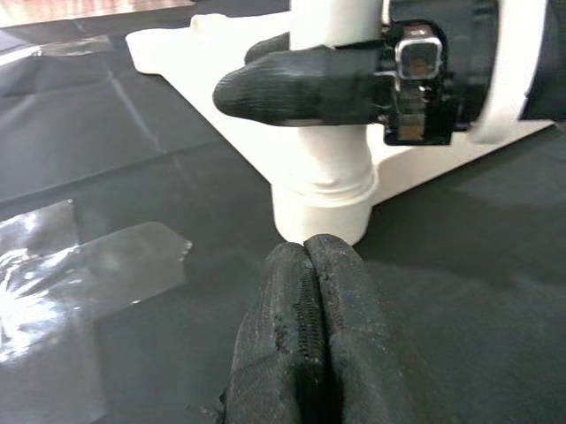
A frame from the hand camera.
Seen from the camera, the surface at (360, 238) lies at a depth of 20 cm.
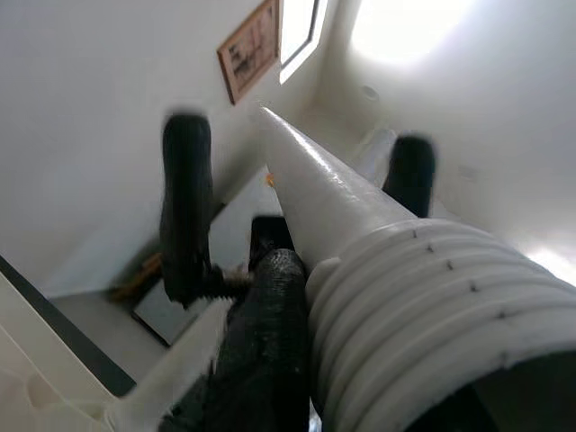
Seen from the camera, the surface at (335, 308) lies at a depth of 7 cm.
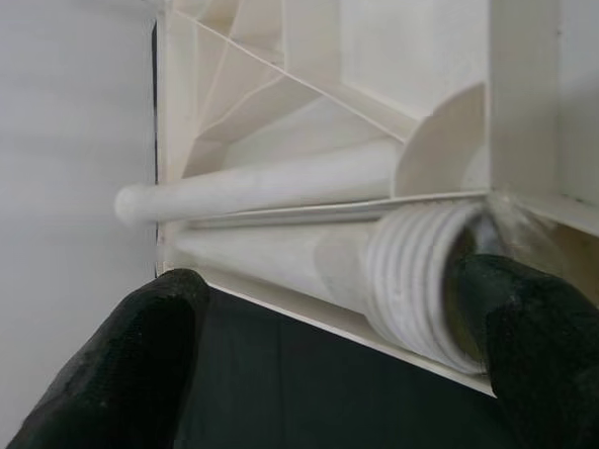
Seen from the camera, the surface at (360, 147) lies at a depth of 14 cm.
